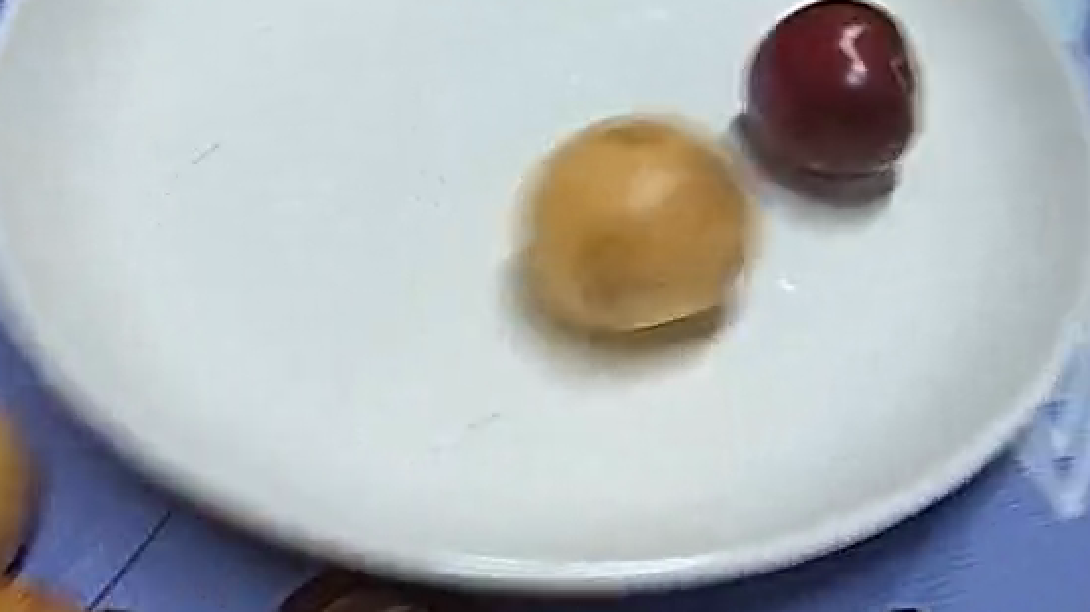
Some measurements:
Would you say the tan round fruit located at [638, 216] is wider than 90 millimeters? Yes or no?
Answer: No.
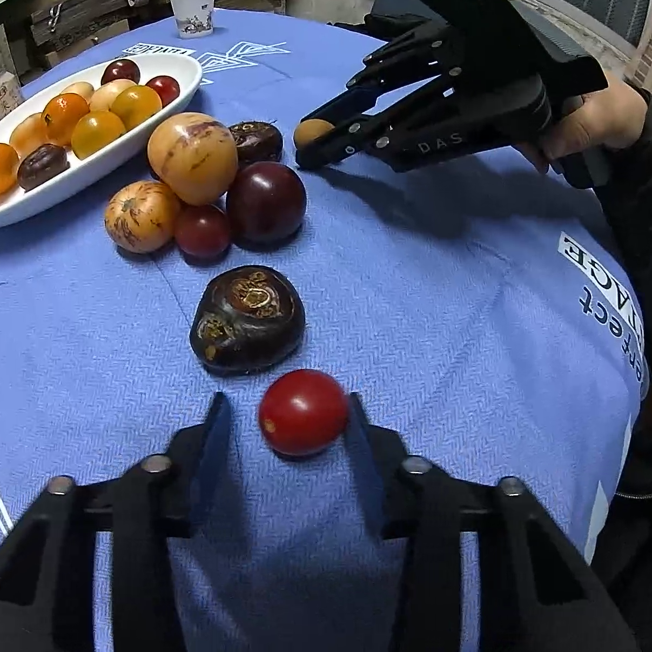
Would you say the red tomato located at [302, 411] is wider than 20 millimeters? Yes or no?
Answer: Yes.
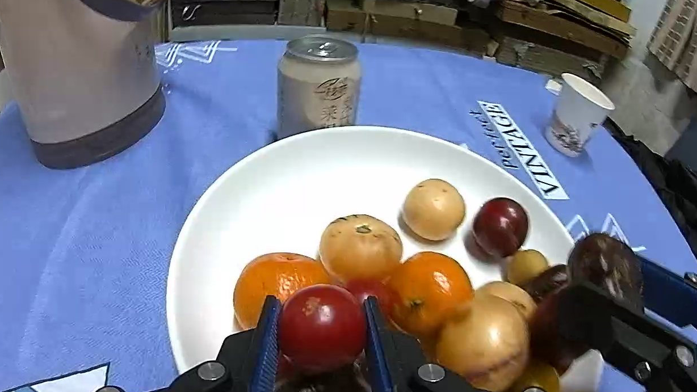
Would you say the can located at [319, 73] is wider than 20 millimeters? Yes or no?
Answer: Yes.
